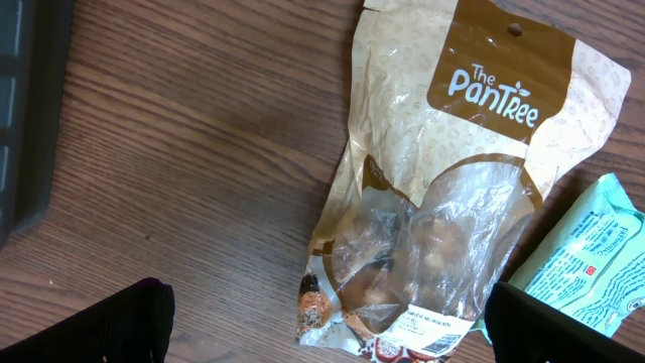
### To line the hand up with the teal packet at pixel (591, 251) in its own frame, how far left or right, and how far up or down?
15.3 cm to the right and 4.4 cm down

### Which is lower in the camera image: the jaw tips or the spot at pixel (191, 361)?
the spot at pixel (191, 361)

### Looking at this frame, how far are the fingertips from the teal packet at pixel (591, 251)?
about 17.7 cm

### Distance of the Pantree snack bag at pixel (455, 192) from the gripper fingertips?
about 11.0 cm

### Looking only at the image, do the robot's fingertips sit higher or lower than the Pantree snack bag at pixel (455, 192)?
lower

